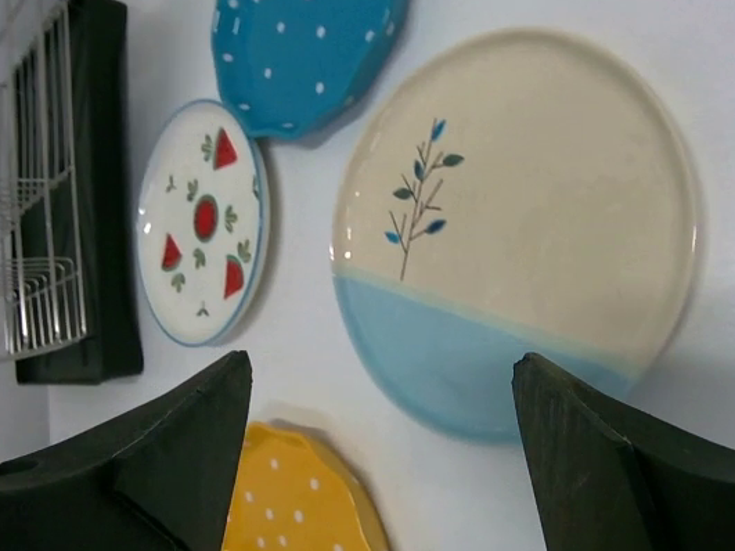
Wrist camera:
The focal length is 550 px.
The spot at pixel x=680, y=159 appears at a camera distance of 0.213m.
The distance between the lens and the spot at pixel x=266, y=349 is 0.418m.
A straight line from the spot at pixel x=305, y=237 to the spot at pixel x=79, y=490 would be 0.326m long.
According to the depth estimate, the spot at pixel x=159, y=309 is 0.509m from the camera.
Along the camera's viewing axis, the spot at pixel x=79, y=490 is 0.068m out.
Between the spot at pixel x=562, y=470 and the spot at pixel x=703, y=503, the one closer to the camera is the spot at pixel x=703, y=503.
